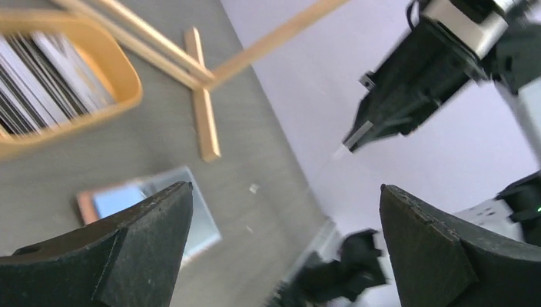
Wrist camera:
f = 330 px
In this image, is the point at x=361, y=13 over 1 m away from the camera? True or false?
false
